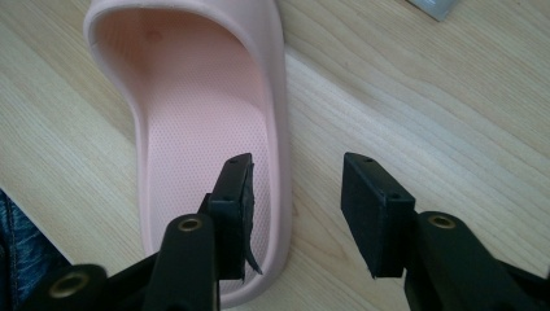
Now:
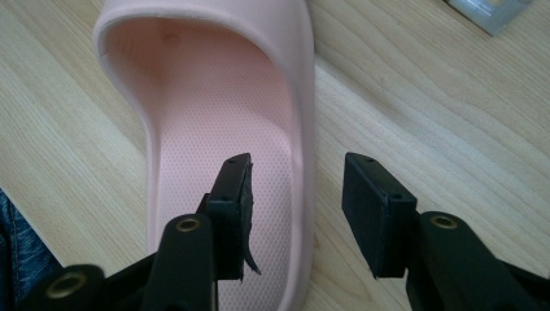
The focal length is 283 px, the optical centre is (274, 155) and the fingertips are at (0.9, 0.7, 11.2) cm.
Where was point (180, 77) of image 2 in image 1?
[163, 68]
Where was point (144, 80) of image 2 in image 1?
[130, 68]
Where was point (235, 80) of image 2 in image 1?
[213, 70]
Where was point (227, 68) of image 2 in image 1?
[206, 58]
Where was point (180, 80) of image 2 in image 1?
[164, 71]
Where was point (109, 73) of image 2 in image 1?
[99, 61]
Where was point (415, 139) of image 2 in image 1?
[378, 113]
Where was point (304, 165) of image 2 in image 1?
[278, 139]
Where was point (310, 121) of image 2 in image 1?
[283, 102]
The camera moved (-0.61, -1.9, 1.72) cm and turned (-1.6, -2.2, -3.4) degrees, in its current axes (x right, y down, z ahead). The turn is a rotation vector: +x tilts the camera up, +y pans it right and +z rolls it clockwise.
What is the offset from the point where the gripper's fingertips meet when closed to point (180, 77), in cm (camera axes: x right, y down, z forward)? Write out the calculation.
Same point in image 1: (163, 68)
Lens distortion: small
With the camera's turn undone = (163, 68) rotated by (1.6, 2.2, 3.4) degrees = (180, 54)
Shift in y = 54 - 77 = -23 px
Pixels from centre = 54 - 155 = -101 px
Depth = (focal length × move down - pixels from centre × move ahead) / shift = (283 × (-1.9) - (-101) × 1.72) / (-23) = (-537.7 - (-173.72)) / (-23) = -363.98 / (-23) = 15.8 cm
Right of the camera = (x - centre x) × depth / focal length = (180 - 274) × 15.8 / 283 = -5.2 cm
Down from the camera = (y - centre y) × depth / focal length = (77 - 155) × 15.8 / 283 = -4.4 cm
Offset = (right, down, depth) - fingertips = (-5.2, -4.4, 15.8) - (0.9, 0.7, 11.2) = (-6.1, -5.1, 4.6) cm
Would closing now pinch that exact spot? no
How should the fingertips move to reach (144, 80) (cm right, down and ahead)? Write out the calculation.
Same point in image 1: (130, 68)
Lens distortion: small
With the camera's turn undone = (130, 68) rotated by (1.6, 2.2, 3.4) degrees = (148, 53)
Shift in y = 53 - 80 = -27 px
Pixels from centre = 53 - 155 = -102 px
Depth = (focal length × move down - pixels from centre × move ahead) / shift = (283 × (-1.9) - (-102) × 1.72) / (-27) = (-537.7 - (-175.44)) / (-27) = -362.26 / (-27) = 13.4 cm
Right of the camera = (x - centre x) × depth / focal length = (144 - 274) × 13.4 / 283 = -6.2 cm
Down from the camera = (y - centre y) × depth / focal length = (80 - 155) × 13.4 / 283 = -3.6 cm
Offset = (right, down, depth) - fingertips = (-6.2, -3.6, 13.4) - (0.9, 0.7, 11.2) = (-7.1, -4.3, 2.2) cm
Would closing now pinch that exact spot? no
